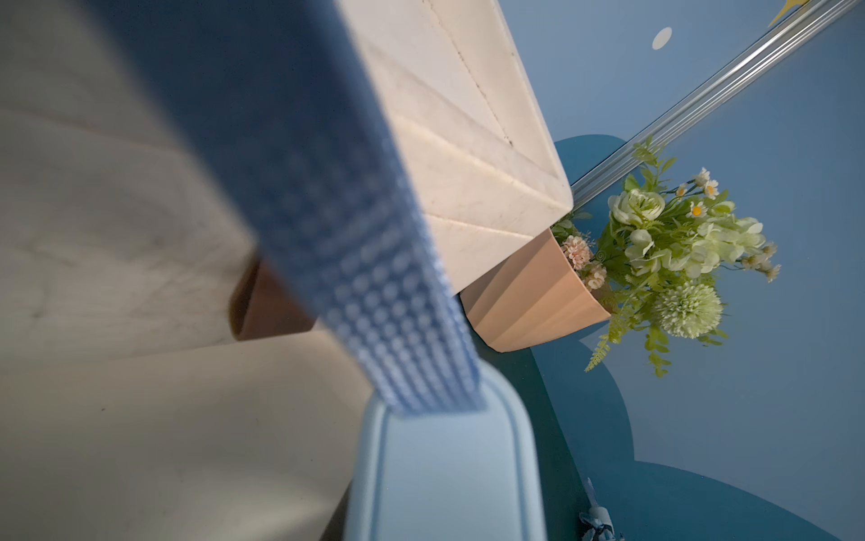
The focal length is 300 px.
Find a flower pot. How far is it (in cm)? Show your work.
Location: (530, 301)
Endpoints: (484, 340), (576, 274)
Size in pixels = √((576 - 484)² + (340 - 274)²) = 113 px
Physical size ≈ 16.3 cm
Distance = focal length × physical size / size in pixels = 300 × 16.3 / 113 = 43.3 cm
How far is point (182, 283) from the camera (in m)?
0.070
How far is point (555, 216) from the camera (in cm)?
14.1
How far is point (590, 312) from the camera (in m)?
0.378
